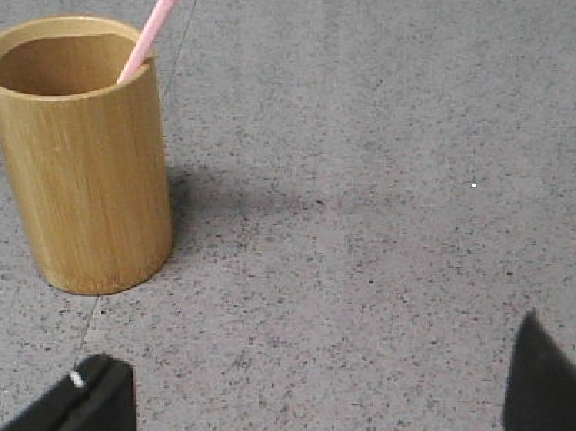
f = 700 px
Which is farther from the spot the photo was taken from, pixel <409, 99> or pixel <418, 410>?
That's pixel <409, 99>.
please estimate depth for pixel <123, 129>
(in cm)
About 33.7 cm.
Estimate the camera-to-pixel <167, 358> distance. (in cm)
That's 37.1 cm.
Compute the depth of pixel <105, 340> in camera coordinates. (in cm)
It's about 37.9 cm away.
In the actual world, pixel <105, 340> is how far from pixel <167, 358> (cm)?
Estimated: 3.7 cm.
